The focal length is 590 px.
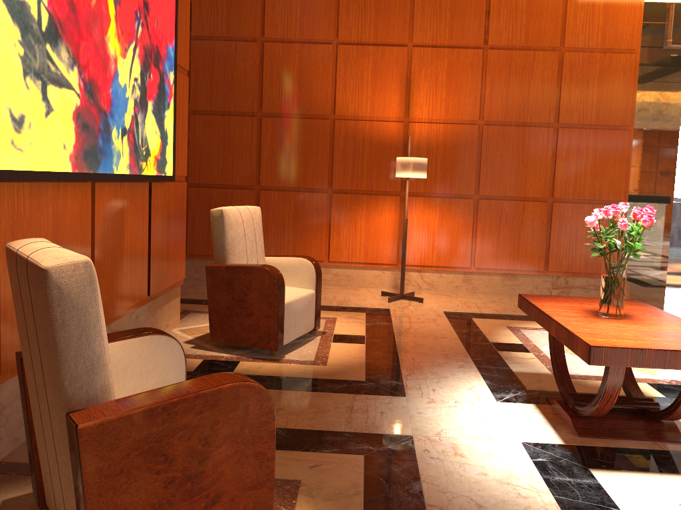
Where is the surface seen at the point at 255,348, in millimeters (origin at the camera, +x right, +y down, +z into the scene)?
(-586, 813, 4070)

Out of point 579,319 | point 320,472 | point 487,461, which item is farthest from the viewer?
point 579,319

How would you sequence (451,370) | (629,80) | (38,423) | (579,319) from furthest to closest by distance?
(629,80) > (451,370) > (579,319) > (38,423)

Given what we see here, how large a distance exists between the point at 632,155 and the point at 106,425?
6277 mm

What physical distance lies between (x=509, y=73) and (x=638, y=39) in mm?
1379

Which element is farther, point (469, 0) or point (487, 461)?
point (469, 0)

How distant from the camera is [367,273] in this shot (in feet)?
21.6

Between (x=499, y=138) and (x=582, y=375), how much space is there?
3.22 m

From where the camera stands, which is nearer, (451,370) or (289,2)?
(451,370)

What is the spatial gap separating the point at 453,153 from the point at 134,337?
4858 mm

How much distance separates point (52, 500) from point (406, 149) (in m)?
5.15

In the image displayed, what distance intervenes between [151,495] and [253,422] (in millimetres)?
324

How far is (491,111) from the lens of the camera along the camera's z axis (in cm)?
633

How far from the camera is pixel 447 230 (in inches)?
254

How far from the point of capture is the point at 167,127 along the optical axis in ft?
12.8

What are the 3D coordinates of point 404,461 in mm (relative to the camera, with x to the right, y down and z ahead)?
(273, 980, 2504)

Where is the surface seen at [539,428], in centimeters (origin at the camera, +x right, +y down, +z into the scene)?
(98, 98, 291)

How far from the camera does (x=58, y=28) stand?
2482 millimetres

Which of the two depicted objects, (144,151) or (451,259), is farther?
(451,259)

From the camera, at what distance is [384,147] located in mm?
6410

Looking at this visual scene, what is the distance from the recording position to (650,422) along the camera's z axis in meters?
2.94

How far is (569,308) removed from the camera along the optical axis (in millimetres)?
3231

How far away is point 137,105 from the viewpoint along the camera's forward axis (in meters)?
3.37
